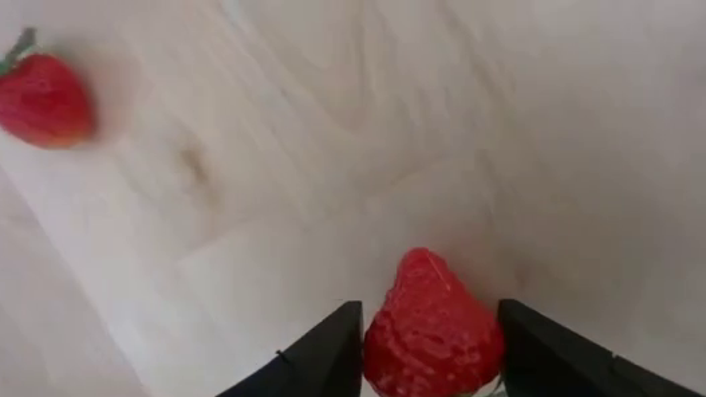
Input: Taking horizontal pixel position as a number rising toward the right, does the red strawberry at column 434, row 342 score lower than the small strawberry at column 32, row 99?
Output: no
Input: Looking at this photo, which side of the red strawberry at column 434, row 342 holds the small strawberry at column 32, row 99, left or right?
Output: left
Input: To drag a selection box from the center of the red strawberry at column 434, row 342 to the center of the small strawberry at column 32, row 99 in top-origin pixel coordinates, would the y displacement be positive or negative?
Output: negative
